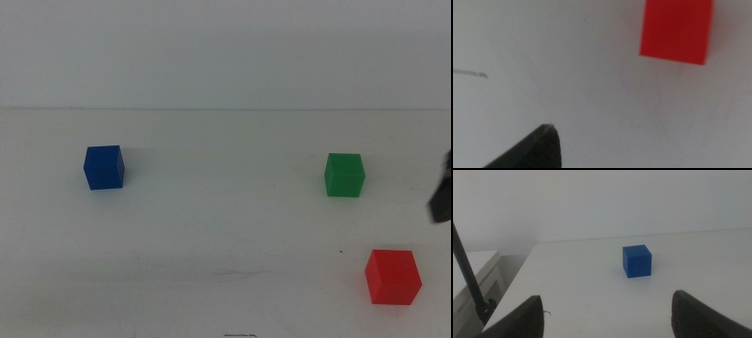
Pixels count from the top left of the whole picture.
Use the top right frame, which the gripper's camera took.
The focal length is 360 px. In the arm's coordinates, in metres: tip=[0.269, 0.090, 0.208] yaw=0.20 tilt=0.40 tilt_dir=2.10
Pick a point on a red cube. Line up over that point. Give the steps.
Red cube: at (677, 25)
Going straight down, the gripper lands at: (684, 100)
Offset right in the image ≈ -0.003 m
Offset up in the image ≈ 0.058 m
Image right, in the arm's axes = (cos(yaw), sin(yaw)) = (cos(0.20), sin(0.20)) = (0.980, 0.199)
Image up, in the arm's axes = (-sin(yaw), cos(yaw)) = (-0.199, 0.980)
Move = offset right × image right + offset up × image up = -0.003 × (0.980, 0.199) + 0.058 × (-0.199, 0.980) = (-0.014, 0.056) m
Goal = tip + move = (0.269, 0.090) + (-0.014, 0.056) = (0.255, 0.146) m
Length of the move = √((-0.014)² + 0.056²) = 0.058 m
Lined up already (within 0.02 m)? 0.058 ≥ 0.02, so no
